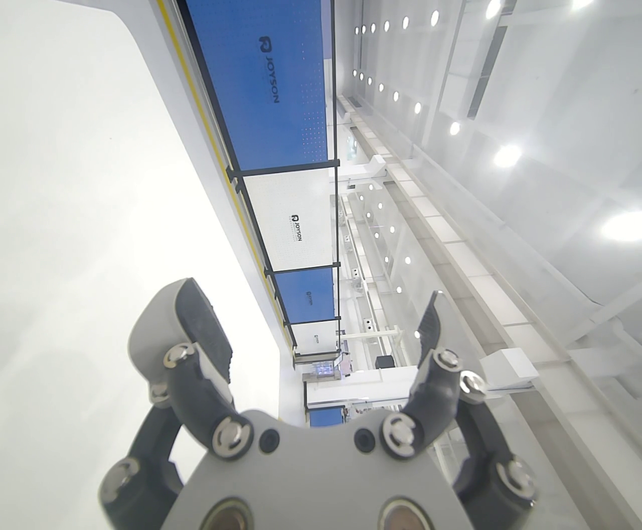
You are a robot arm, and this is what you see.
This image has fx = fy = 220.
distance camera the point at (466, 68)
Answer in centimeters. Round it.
344 centimeters

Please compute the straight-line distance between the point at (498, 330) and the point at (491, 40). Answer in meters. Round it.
4.06 meters

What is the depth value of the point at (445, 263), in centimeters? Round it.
442 centimeters

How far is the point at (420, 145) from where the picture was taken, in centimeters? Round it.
469 centimeters

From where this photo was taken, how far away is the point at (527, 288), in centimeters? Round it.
334 centimeters

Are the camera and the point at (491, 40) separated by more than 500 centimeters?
Nope

